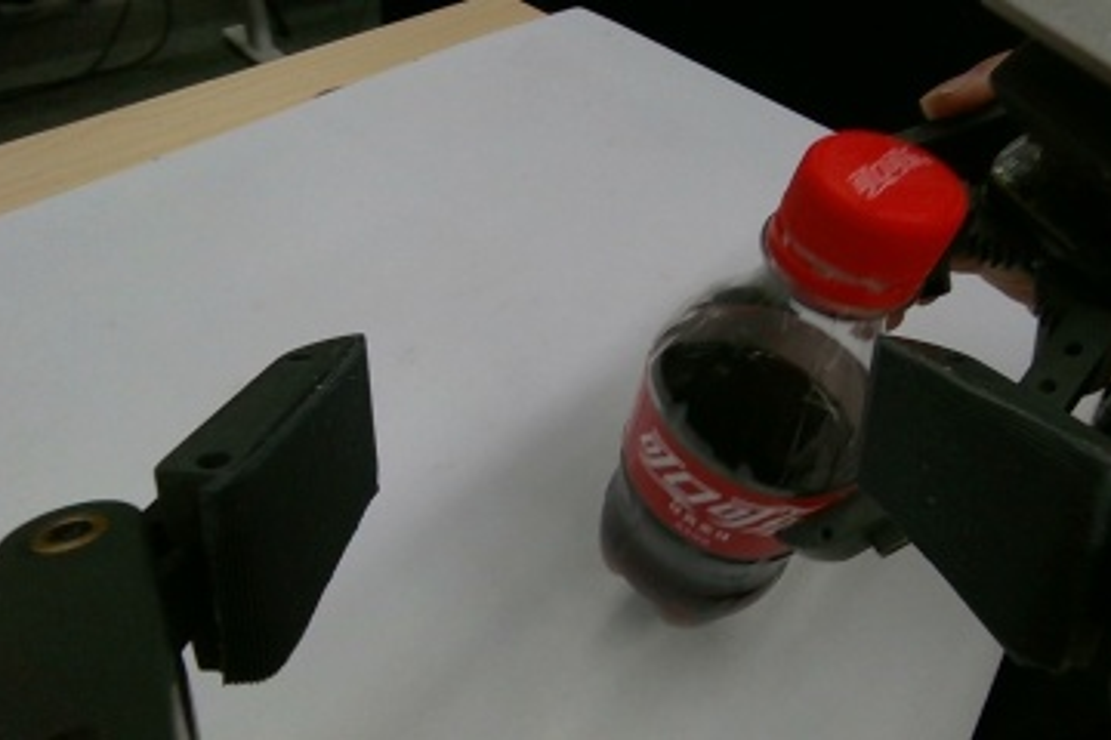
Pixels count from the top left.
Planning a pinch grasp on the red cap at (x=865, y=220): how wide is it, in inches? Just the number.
1.1
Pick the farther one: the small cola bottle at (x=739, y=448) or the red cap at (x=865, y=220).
small cola bottle
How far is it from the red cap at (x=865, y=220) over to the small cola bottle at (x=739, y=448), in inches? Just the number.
2.4
